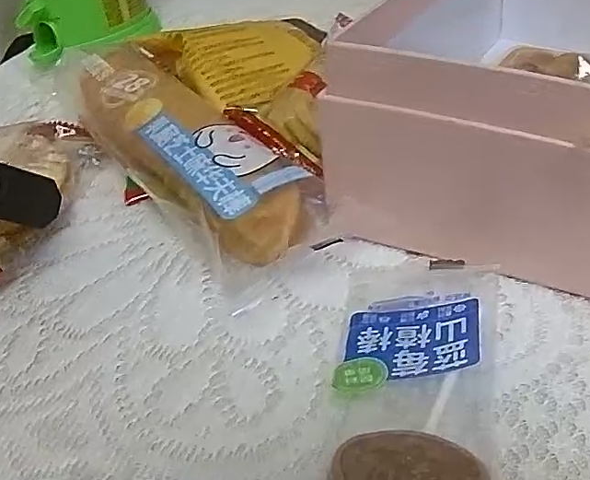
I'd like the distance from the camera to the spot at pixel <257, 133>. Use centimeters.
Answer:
23.7 centimeters.
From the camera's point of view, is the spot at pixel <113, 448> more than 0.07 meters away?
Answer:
Yes.
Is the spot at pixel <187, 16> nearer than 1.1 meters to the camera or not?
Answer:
Yes.
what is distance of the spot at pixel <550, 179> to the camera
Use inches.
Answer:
6.9 inches.
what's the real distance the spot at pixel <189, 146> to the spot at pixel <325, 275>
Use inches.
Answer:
2.5 inches.
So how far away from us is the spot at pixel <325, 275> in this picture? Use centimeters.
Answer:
21.5 centimeters.
